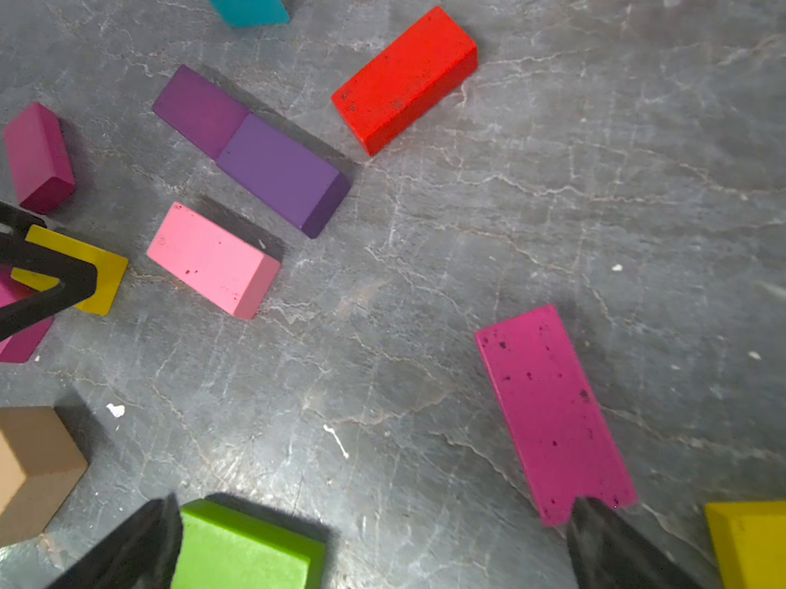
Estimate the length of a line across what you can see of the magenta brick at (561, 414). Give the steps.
Actual size ≈ 2.9 cm
Opposite edges: (510, 433), (597, 402)
Size in the image = sqrt((597 - 510)^2 + (433 - 402)^2) = 92 px
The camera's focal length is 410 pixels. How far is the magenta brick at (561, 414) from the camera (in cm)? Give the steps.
Distance = focal length * actual size / size in the image = 410 * 2.9 / 92 = 12.9 cm
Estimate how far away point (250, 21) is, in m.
0.226
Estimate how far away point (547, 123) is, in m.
0.168
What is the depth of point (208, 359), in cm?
19.1
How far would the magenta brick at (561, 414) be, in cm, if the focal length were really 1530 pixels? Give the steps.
Distance = focal length * actual size / size in the image = 1530 * 2.9 / 92 = 48.2 cm
